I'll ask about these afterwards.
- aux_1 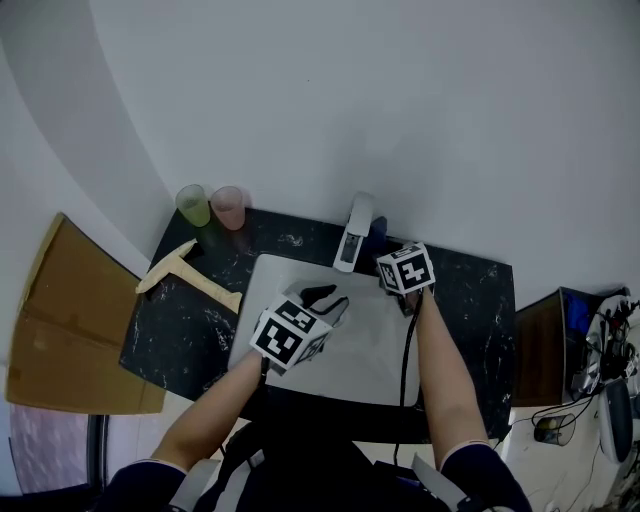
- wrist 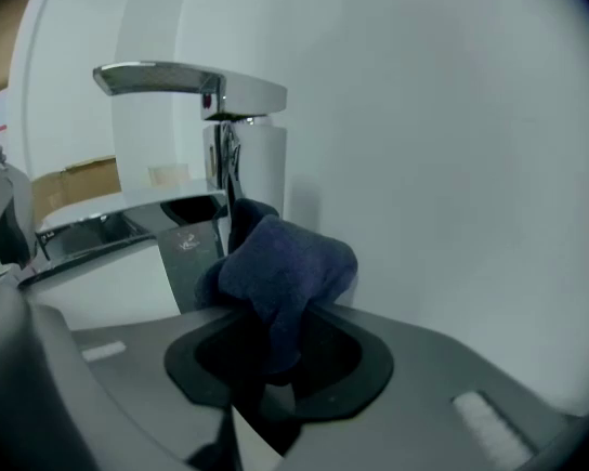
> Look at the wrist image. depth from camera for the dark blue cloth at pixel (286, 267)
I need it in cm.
7.4
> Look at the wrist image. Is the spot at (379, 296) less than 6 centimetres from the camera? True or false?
False.
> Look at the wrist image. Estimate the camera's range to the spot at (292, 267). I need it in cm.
7.4
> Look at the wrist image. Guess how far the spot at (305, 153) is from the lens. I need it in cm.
13.4
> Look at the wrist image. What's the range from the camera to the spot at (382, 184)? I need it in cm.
10.4
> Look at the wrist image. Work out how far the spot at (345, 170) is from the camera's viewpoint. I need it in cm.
11.7
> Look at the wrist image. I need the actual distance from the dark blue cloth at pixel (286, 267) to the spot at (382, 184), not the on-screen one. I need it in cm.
8.7
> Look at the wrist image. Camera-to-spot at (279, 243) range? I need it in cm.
7.6
